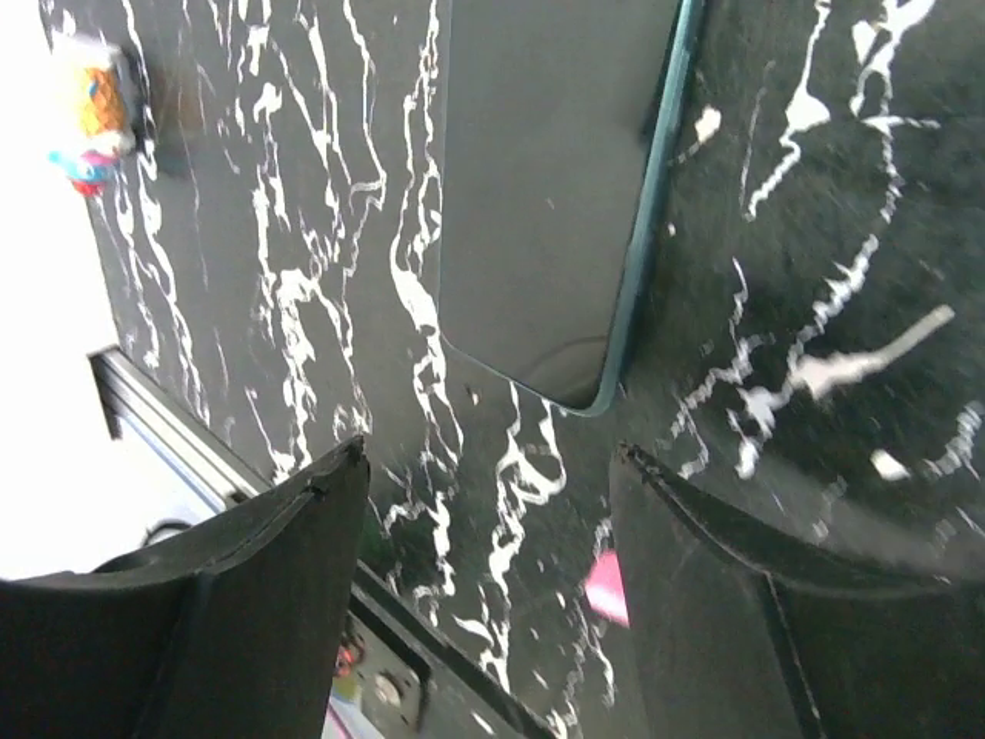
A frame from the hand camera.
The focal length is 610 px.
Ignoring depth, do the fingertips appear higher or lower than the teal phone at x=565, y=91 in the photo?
lower
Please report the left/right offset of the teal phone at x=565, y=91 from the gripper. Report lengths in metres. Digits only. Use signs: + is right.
0.020
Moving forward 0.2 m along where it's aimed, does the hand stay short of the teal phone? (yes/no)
no
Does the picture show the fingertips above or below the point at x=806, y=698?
above
